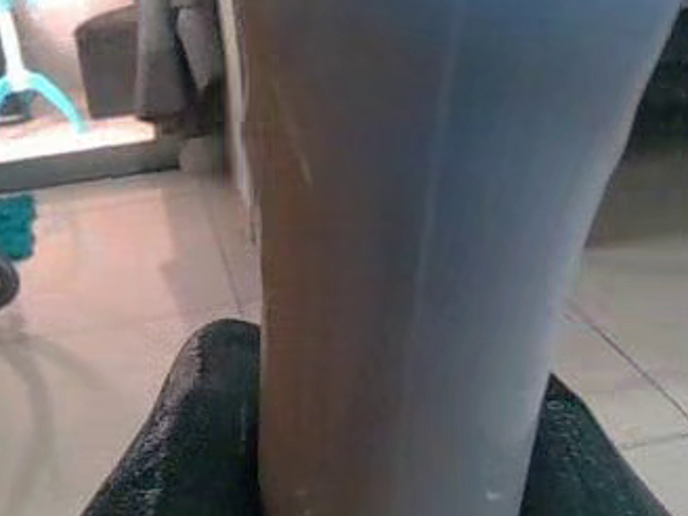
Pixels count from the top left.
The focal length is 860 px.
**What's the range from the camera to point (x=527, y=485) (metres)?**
0.068 m.

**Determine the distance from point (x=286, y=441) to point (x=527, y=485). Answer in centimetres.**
2.2 cm.

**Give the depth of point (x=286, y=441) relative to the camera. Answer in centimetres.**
5.8 cm.

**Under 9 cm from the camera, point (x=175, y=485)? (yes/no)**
Yes.

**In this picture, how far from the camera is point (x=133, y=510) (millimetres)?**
60 mm.

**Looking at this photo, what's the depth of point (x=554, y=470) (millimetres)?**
68 mm.

